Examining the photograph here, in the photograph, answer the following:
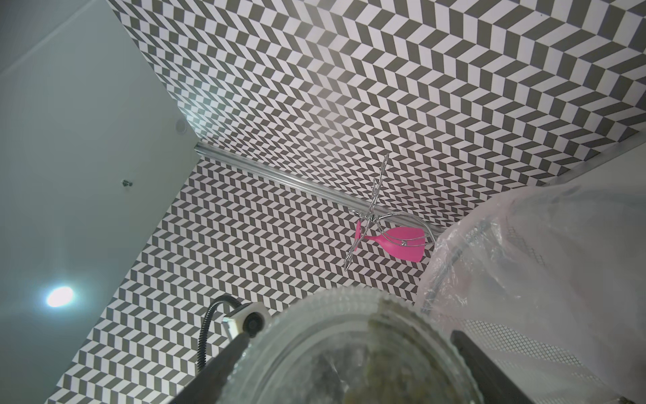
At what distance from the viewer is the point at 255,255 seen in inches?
27.68

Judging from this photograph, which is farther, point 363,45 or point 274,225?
point 274,225

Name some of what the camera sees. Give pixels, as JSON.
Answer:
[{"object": "ceiling lamp", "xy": [60, 297]}, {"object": "jar", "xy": [350, 361]}]

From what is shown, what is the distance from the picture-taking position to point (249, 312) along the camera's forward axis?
0.232 metres

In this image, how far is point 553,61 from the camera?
0.983 feet

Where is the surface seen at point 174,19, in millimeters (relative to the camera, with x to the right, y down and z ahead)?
(-303, -327, 416)

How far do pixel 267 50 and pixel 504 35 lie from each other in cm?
36.6

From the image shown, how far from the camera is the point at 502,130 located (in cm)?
41.1

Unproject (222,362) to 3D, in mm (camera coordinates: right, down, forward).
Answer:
(-36, 44, 70)

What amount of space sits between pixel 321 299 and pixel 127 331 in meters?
0.817

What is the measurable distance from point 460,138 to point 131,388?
3.118ft

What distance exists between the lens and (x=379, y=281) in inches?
28.64

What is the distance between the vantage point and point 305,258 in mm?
720

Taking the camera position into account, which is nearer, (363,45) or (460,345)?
(460,345)

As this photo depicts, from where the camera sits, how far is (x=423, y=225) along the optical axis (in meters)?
0.783

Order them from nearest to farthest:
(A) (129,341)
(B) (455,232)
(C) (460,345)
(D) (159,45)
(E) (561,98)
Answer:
1. (C) (460,345)
2. (B) (455,232)
3. (E) (561,98)
4. (D) (159,45)
5. (A) (129,341)

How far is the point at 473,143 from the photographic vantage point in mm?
458

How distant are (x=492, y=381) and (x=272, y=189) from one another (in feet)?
2.536
